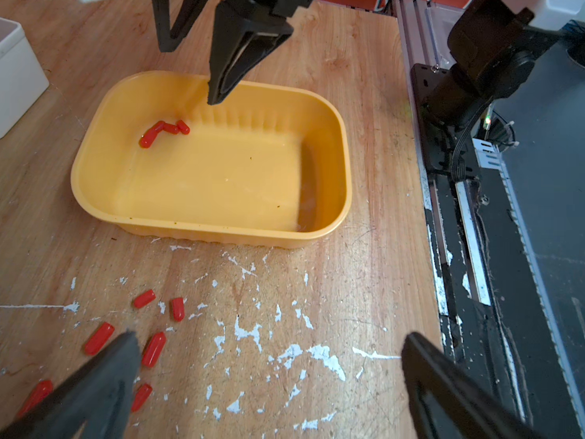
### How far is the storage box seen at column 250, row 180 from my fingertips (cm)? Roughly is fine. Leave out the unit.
23

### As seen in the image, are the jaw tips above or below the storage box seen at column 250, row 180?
below

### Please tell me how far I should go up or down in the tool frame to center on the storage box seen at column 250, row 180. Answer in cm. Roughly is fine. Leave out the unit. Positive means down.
4

